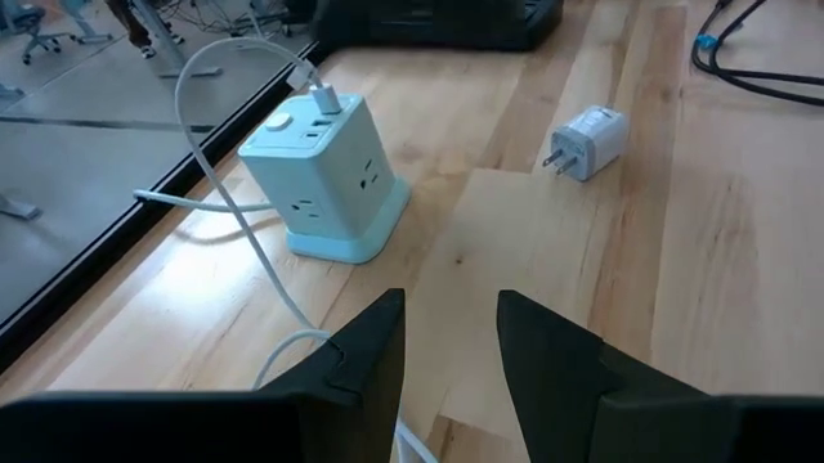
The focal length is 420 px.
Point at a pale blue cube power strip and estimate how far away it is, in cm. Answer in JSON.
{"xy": [327, 174], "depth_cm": 24.3}
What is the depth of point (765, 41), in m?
0.339
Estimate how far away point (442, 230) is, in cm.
28.8
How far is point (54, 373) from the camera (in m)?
0.291
